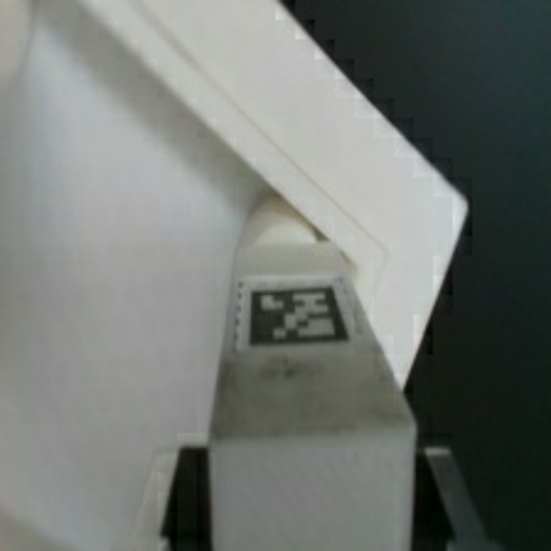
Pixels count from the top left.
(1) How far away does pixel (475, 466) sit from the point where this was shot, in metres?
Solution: 0.185 m
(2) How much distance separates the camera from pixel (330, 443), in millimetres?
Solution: 63 mm
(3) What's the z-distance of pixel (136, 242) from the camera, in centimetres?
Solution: 15.3 cm
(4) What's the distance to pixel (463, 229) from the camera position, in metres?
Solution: 0.164 m
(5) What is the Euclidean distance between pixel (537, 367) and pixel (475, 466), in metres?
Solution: 0.038 m
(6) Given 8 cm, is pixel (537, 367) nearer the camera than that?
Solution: No
